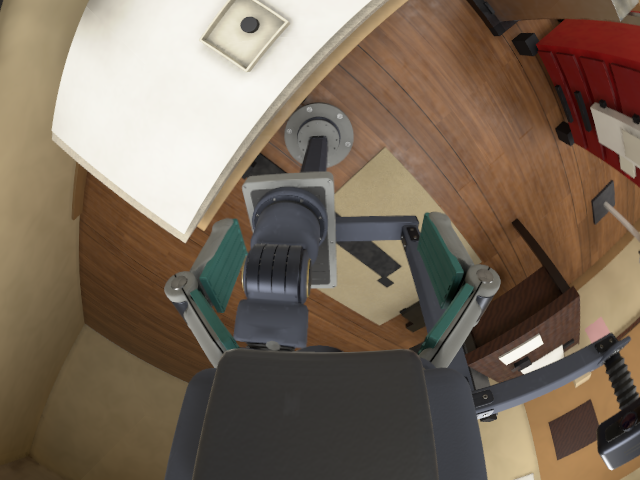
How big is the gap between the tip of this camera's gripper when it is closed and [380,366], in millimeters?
106

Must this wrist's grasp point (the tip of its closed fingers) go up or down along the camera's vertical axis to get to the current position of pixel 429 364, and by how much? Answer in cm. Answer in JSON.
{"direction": "down", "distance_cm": 3.9}

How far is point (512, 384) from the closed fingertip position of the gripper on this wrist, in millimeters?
282

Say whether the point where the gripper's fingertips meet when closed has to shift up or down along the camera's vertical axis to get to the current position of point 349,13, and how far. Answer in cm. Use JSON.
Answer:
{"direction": "up", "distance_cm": 39.8}

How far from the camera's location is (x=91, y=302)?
2.601 m

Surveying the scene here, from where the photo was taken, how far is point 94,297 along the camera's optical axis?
2501mm

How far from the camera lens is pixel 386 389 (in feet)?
0.098

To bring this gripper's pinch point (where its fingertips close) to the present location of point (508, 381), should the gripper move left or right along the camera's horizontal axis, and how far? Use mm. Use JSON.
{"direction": "right", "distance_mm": 211}

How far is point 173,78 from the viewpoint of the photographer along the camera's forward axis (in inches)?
15.98

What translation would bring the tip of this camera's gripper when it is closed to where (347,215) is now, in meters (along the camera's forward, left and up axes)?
(1.455, -0.164, 0.147)

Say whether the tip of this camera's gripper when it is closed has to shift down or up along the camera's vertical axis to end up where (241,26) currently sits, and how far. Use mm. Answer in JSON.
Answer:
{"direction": "up", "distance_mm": 373}

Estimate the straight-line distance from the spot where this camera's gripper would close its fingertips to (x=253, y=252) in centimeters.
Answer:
20.5

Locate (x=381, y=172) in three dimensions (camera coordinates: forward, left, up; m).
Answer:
(1.403, -0.347, 0.380)

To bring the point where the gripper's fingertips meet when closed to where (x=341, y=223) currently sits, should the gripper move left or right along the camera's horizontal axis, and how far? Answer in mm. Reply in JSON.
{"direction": "right", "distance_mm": 35}

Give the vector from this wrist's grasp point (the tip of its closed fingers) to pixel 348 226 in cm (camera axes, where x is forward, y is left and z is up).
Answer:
(35.3, -4.8, 2.2)

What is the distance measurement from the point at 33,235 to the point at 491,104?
10.164 ft

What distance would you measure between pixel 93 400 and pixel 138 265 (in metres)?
3.172

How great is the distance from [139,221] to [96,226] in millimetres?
620

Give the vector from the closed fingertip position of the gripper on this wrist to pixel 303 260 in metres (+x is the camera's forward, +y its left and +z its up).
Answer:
(0.184, 0.026, -0.029)

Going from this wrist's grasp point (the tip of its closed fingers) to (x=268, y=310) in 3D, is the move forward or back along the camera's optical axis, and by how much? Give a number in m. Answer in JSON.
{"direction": "forward", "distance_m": 0.165}
